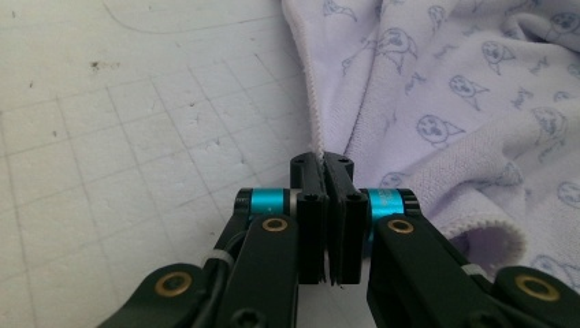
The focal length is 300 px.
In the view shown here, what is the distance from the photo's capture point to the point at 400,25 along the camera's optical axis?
184 millimetres

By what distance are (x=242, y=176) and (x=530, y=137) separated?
0.152 meters

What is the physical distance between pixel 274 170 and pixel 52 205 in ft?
0.267

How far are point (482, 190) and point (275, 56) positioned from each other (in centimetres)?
12.7

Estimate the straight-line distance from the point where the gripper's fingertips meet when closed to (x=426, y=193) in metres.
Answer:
0.043

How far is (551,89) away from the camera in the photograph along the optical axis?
205 millimetres

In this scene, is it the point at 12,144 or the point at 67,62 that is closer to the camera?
the point at 12,144

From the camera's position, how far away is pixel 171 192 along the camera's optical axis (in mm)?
114

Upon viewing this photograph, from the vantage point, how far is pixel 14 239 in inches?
3.72

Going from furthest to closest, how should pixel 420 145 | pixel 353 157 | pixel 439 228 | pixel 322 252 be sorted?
pixel 420 145 > pixel 353 157 > pixel 439 228 > pixel 322 252

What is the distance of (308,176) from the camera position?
87 millimetres

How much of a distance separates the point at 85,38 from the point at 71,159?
7.7cm

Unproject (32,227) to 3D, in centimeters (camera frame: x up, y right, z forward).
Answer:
(-2.1, -8.6, 9.8)

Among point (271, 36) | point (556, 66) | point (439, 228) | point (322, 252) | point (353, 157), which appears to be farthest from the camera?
point (556, 66)

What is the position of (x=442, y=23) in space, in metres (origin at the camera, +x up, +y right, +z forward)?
(0.104, 0.113, 0.219)

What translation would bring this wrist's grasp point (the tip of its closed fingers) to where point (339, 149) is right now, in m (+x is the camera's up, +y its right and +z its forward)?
(0.014, 0.011, 0.012)

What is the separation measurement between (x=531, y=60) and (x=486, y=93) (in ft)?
0.242

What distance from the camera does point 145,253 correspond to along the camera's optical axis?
10.0cm

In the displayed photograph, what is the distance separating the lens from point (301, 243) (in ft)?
0.256

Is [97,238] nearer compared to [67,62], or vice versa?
[97,238]

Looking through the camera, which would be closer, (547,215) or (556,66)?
(547,215)

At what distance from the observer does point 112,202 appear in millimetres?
107

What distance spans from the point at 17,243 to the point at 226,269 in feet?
0.266

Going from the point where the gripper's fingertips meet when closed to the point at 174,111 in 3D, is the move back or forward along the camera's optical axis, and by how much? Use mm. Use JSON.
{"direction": "forward", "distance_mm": 23}

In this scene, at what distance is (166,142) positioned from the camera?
0.414 feet

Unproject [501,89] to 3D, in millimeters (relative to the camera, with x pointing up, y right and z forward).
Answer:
(49, 139, 194)

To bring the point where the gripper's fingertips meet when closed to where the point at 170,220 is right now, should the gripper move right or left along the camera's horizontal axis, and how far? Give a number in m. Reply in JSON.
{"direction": "left", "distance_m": 0.053}
